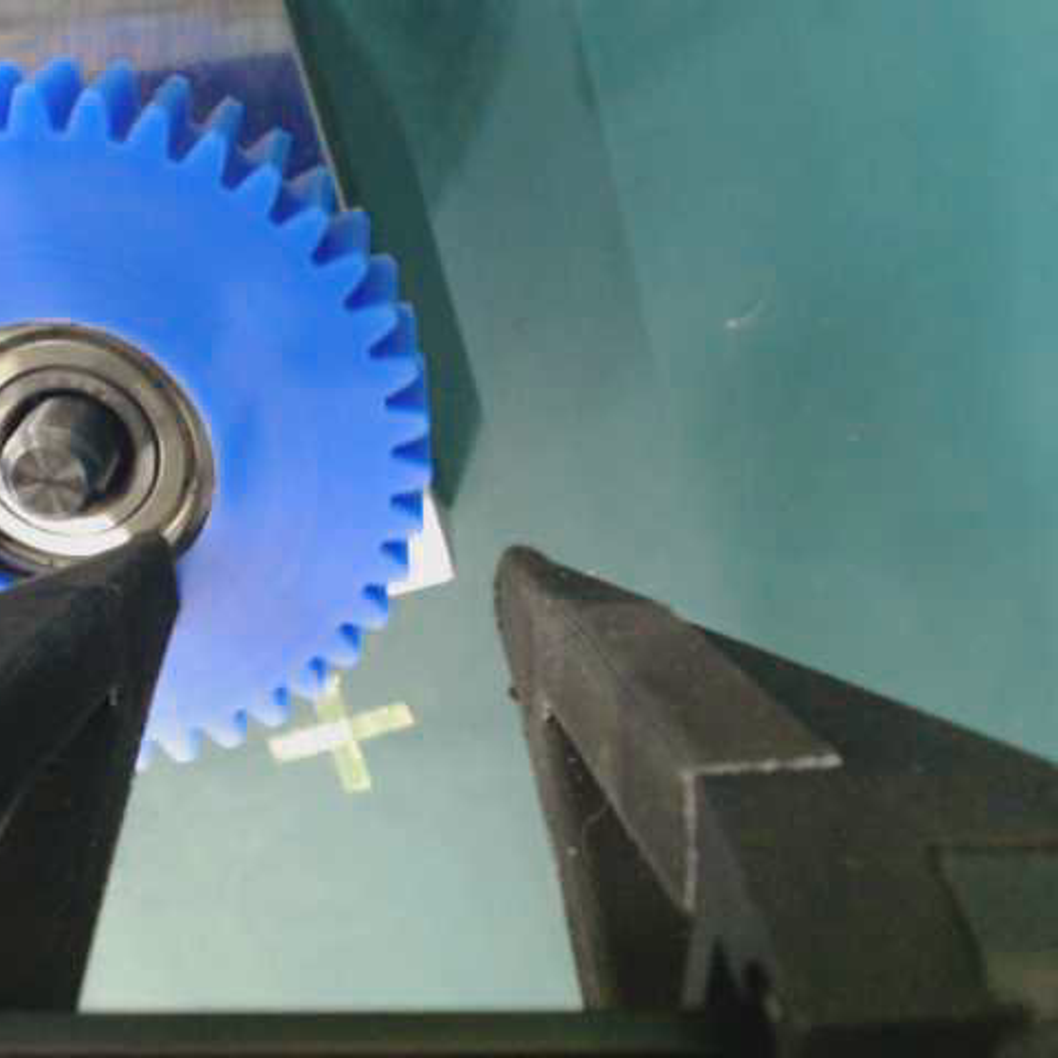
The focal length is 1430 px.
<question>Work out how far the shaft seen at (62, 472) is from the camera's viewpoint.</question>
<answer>It's roughly 16 centimetres from the lens.</answer>
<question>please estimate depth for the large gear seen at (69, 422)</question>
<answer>Somewhere near 16 centimetres.</answer>
